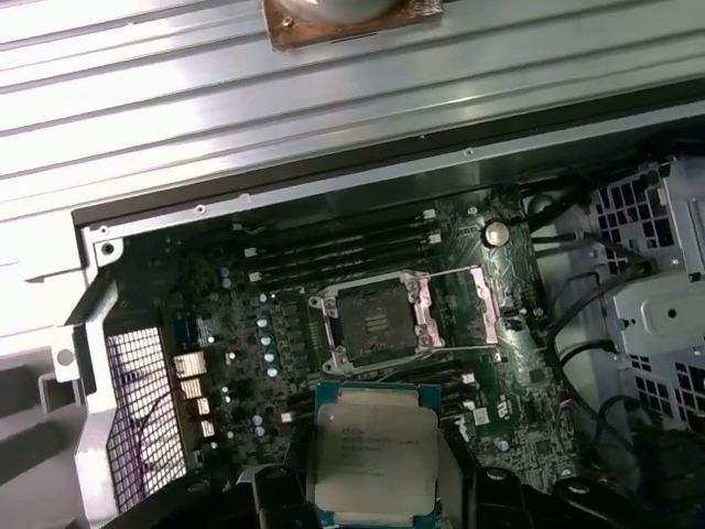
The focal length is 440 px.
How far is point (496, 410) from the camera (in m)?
0.363
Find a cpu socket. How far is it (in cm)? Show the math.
Pixel: (380, 324)
Edges: (326, 333), (430, 311)
Size in pixels = √((430 - 326)² + (333 - 311)²) = 106 px
Actual size ≈ 8.7 cm
Depth = focal length · actual size / size in pixels = 440 · 8.7 / 106 = 36.1 cm
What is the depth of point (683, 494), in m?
0.286
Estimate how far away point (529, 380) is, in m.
0.364
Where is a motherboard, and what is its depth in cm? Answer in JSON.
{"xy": [420, 292], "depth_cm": 35.9}
